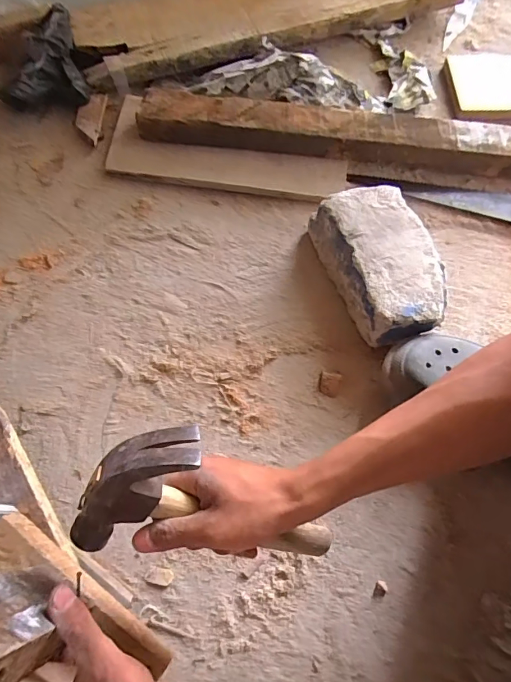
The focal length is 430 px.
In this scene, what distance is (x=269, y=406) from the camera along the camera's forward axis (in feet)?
1.74

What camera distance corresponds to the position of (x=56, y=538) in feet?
1.35

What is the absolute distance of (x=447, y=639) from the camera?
42.7 cm

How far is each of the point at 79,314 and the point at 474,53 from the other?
0.79m

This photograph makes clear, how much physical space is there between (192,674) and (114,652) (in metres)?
0.18

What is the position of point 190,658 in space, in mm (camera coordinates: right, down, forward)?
(-67, 324, 412)

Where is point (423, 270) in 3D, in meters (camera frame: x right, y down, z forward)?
(0.199, -0.081, 0.534)

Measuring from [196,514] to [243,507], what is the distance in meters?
0.04

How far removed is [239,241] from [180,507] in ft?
1.36

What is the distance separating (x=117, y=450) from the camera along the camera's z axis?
0.30 meters

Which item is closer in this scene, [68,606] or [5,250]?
[68,606]

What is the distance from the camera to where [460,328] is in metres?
0.59

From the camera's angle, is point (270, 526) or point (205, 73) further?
point (205, 73)

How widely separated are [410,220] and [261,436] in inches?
12.91

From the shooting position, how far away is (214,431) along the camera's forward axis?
0.51m

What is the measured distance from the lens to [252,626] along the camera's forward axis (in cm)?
42.6

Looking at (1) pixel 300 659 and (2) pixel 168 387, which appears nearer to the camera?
(1) pixel 300 659

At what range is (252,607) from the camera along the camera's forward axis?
433mm

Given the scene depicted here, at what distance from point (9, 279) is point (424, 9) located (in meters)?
0.82

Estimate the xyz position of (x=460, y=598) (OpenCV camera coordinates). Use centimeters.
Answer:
(21.8, 27.6, 44.5)

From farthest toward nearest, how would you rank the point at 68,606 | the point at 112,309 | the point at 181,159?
the point at 181,159 → the point at 112,309 → the point at 68,606

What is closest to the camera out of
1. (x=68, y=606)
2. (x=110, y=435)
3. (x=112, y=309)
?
(x=68, y=606)

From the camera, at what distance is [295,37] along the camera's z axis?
2.493ft
